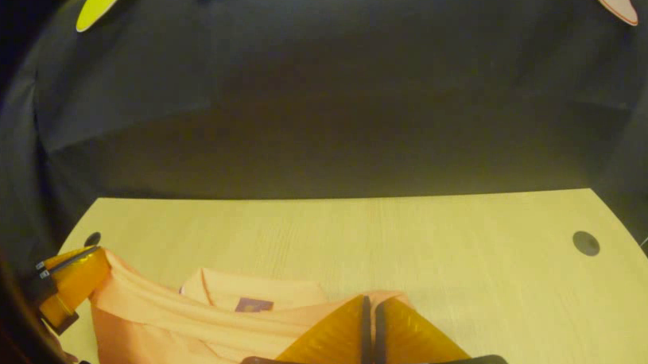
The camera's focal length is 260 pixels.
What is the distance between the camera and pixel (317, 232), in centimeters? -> ~31.6 cm
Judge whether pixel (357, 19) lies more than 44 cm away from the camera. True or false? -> false
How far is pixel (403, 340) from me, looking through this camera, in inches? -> ~3.3 in
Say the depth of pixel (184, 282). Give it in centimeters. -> ~24.5 cm
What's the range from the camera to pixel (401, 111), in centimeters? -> ~25.7 cm
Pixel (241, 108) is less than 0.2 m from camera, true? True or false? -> false
